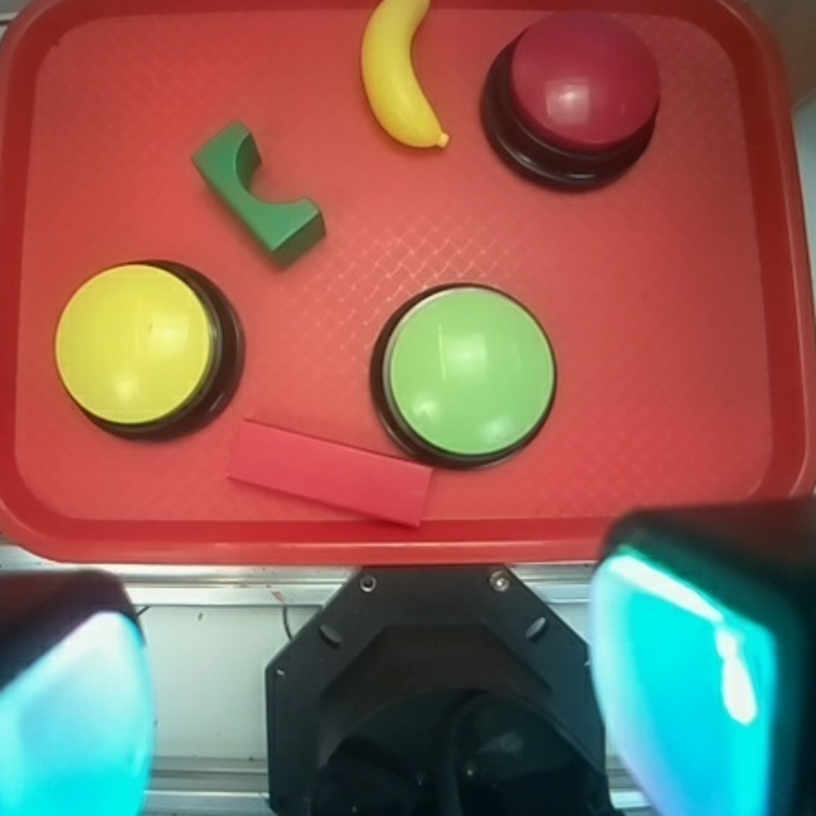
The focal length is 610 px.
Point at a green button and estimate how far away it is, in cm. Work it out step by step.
Location: (465, 374)
Edge pixels: (409, 311), (531, 433)
Size in the image = sqrt((531 - 409)^2 + (433 - 311)^2) = 173 px
Physical size ≈ 7.5 cm
Depth = focal length * physical size / size in the image = 610 * 7.5 / 173 = 26.4 cm
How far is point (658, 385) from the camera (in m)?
0.30
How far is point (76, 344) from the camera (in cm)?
26.1
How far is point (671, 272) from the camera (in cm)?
30.4
